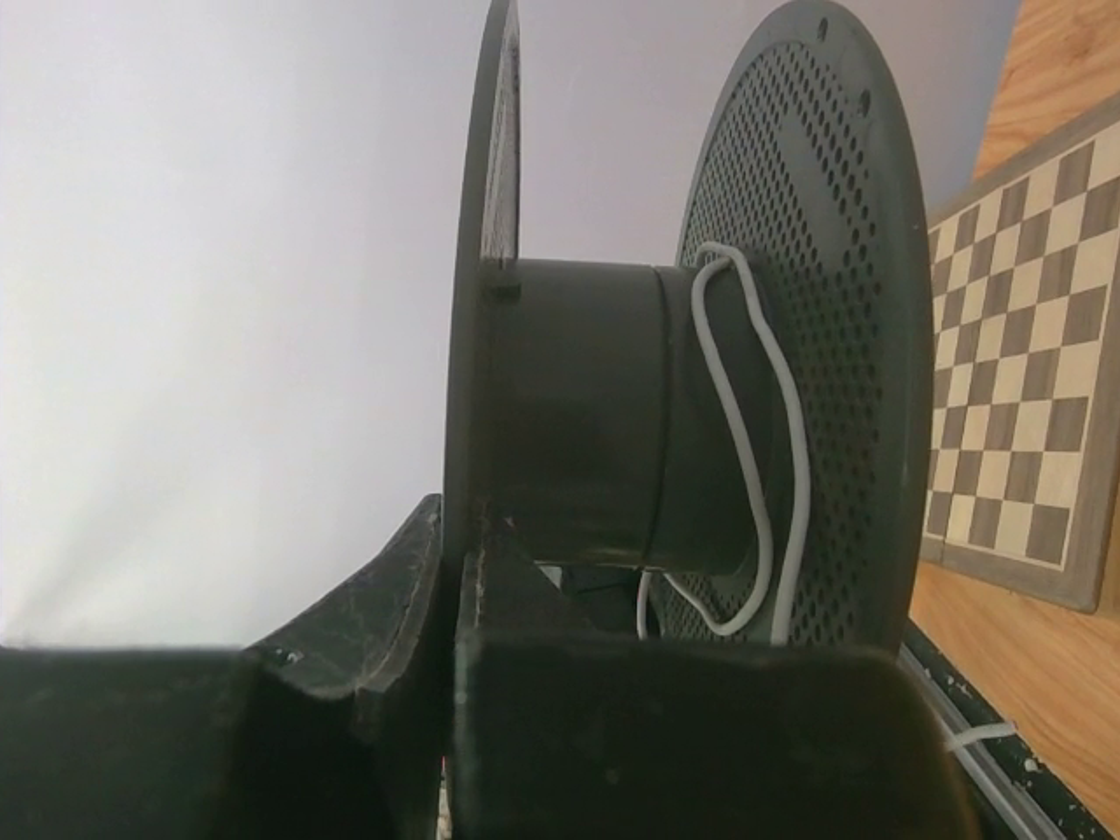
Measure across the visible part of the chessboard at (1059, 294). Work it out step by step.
Physical span ~ 28.2 cm
Edges: (1012, 586), (1088, 114)
Span in the image = sqrt((1088 - 1012)**2 + (586 - 114)**2) = 478 px
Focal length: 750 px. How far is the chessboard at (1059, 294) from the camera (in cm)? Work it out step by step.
Distance from the camera = focal length * physical span / span in the image = 750 * 28.2 / 478 = 44.2 cm
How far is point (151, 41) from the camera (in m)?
0.727
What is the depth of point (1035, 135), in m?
0.539
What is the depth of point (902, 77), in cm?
64.6
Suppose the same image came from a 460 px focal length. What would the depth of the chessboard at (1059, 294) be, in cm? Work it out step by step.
Distance from the camera = focal length * physical span / span in the image = 460 * 28.2 / 478 = 27.1 cm
